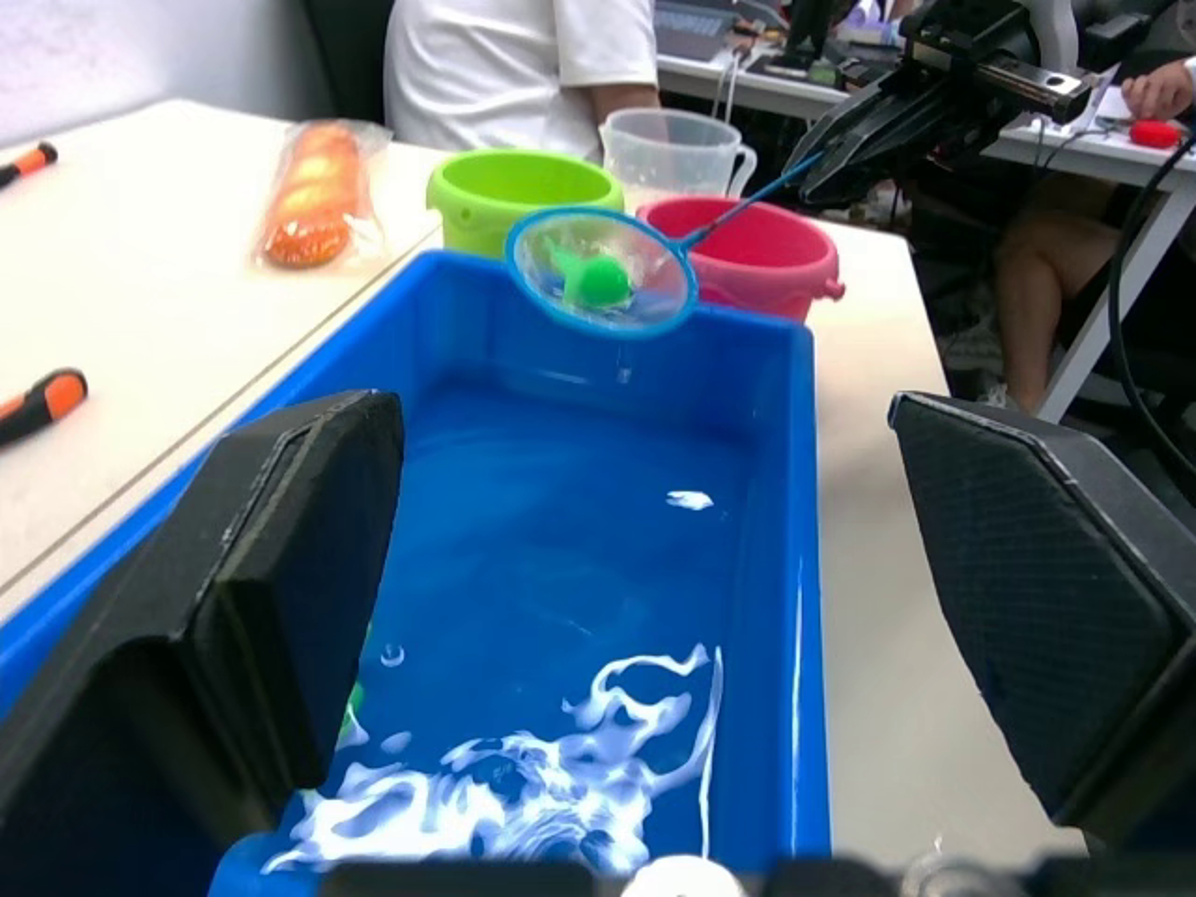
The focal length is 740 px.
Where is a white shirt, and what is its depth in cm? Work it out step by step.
Pixel: (483, 73)
Endpoints: (385, 80), (654, 80)
Span in pixels = 654 − 385 = 269 px
True span ≈ 34.8 cm
Distance = focal length × true span / span in pixels = 740 × 34.8 / 269 = 95.7 cm
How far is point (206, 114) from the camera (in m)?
0.76
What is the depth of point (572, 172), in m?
0.47
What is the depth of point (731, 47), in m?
1.30
